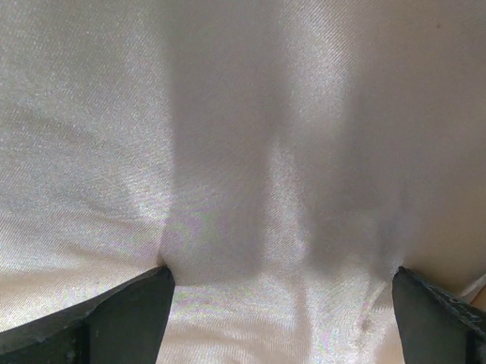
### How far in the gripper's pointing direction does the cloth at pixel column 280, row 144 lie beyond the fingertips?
Still 1.2 cm.

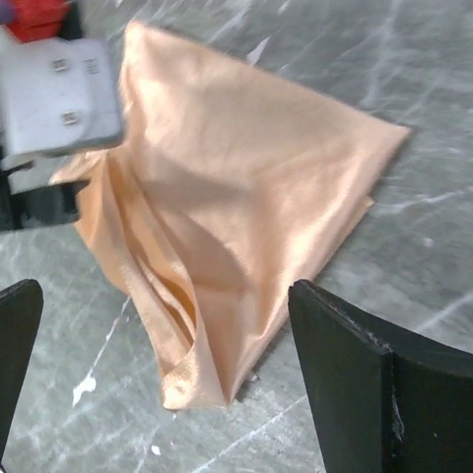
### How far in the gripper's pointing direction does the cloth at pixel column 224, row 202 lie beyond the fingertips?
Still 13.3 cm.

